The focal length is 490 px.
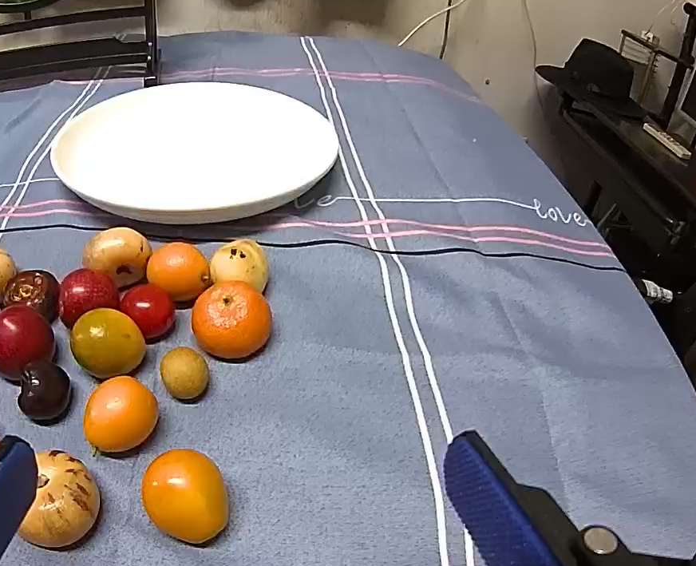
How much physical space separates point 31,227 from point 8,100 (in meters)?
0.321

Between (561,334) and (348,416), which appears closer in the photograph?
(348,416)

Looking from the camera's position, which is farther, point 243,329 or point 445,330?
point 445,330

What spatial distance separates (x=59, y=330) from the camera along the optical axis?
262 mm

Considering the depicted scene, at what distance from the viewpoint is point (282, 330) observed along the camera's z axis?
293 millimetres

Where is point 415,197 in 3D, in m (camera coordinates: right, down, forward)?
(0.060, -0.074, 0.422)

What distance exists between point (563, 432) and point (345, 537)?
0.478ft

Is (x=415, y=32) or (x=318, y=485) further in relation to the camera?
(x=415, y=32)

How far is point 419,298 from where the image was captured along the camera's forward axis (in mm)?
330

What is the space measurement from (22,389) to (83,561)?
3.81 inches

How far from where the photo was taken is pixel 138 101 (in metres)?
0.459

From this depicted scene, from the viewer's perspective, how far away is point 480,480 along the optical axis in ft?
0.311

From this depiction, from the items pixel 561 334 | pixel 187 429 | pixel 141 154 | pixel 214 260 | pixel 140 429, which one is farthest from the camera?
pixel 141 154

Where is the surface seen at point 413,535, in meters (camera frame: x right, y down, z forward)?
(0.036, 0.116, 0.208)

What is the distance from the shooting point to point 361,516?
21.1 centimetres

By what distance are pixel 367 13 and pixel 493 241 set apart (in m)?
1.022

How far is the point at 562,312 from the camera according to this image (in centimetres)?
33.9

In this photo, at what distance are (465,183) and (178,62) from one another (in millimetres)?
446

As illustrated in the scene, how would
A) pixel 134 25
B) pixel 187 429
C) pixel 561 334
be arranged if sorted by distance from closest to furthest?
pixel 187 429 < pixel 561 334 < pixel 134 25

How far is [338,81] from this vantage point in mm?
596

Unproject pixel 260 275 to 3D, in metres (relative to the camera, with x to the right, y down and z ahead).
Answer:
(-0.054, -0.005, 0.299)

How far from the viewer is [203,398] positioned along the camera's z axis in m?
0.247

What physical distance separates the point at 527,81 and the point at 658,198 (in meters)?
0.600
